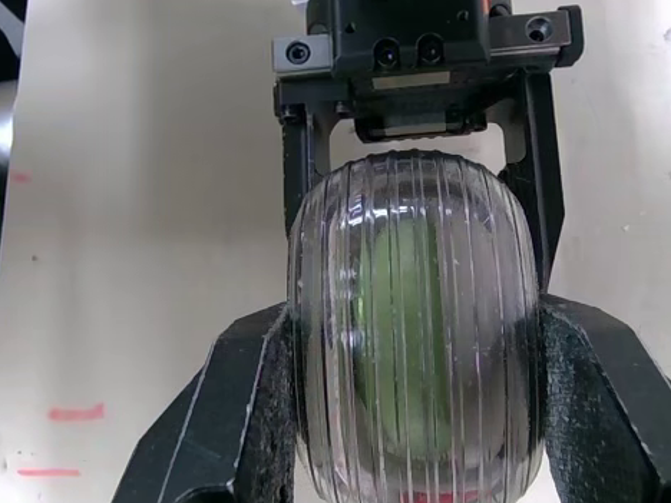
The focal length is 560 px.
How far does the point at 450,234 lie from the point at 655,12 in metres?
0.177

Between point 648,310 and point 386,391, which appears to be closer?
point 386,391

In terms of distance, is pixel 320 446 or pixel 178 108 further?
pixel 178 108

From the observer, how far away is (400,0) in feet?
0.374

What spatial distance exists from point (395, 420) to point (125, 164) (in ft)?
0.570

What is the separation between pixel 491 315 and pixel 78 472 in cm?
17.1

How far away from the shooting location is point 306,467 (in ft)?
0.298

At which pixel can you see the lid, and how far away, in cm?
(410,354), 8.1 cm

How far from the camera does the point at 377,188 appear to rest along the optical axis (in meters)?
0.091

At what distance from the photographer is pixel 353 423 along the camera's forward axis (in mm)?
82

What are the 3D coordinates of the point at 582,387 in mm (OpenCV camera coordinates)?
(32, 17, 69)

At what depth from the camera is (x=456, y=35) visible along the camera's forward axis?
11.2 cm

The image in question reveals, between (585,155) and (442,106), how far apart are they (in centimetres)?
7.6

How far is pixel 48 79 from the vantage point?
0.233 m

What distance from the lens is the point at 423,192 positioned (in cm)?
8.8

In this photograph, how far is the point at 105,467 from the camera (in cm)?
19.1

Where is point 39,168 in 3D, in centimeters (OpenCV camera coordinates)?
(-11.6, -3.2, 22.4)
